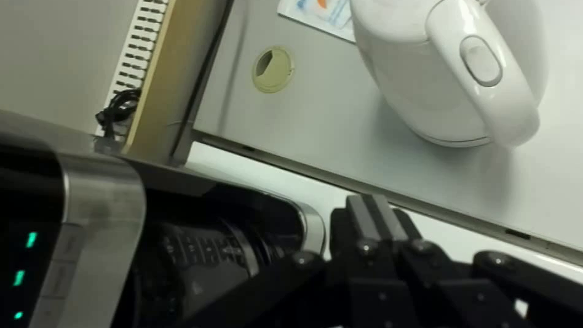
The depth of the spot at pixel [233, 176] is 58.1 centimeters.
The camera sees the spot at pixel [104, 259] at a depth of 20.9 centimeters.
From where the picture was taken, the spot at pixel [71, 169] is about 19.9 centimeters away.
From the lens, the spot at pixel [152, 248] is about 29.8 centimeters away.
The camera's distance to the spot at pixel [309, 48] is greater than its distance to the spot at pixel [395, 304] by 53.6 centimeters.
